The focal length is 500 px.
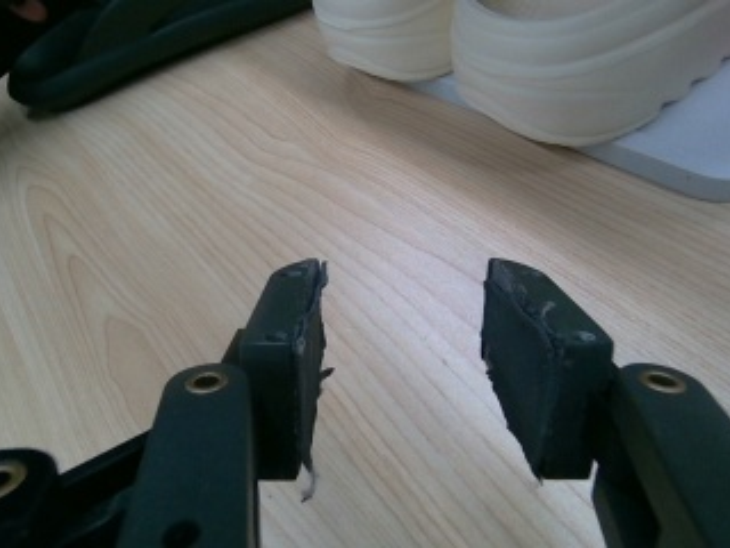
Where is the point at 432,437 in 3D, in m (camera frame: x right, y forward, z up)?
(0.023, 0.171, -0.056)

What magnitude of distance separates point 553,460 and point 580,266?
0.123 metres

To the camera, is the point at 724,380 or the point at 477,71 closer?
the point at 724,380

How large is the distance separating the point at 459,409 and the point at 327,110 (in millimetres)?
177

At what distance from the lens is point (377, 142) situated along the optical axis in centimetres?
24.9

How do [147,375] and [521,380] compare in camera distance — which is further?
[147,375]

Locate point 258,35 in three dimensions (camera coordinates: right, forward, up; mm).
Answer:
(-71, 331, 160)

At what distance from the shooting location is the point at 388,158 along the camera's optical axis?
9.46 inches

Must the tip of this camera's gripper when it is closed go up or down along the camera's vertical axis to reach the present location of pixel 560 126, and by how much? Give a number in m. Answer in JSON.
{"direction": "up", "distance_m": 0.061}

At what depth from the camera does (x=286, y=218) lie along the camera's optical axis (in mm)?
241

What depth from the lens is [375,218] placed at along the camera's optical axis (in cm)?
22.5

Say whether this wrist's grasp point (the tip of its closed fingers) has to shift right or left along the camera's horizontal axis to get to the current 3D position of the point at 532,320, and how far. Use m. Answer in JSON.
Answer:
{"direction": "right", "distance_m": 0.018}

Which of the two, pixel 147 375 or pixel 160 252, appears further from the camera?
pixel 160 252

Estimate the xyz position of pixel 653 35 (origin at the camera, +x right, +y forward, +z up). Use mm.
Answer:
(94, 161, 78)

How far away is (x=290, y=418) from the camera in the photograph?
7.5 centimetres

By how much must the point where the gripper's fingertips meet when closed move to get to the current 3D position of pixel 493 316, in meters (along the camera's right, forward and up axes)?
(0.017, -0.012, -0.002)

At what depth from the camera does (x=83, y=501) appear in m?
0.062

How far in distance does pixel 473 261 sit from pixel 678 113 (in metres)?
0.097

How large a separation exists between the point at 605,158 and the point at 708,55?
4.8 centimetres

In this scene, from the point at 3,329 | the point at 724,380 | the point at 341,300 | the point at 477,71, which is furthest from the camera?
the point at 3,329

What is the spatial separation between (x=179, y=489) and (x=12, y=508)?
0.058ft

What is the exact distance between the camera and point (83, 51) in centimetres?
33.5

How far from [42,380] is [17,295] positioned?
6.6 cm

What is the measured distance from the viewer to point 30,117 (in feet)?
1.221

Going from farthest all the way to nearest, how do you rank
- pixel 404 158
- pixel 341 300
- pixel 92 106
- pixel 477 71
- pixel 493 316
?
pixel 92 106 > pixel 404 158 > pixel 341 300 > pixel 477 71 > pixel 493 316

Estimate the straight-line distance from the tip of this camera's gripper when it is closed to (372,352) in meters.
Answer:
0.084

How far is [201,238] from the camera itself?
0.253m
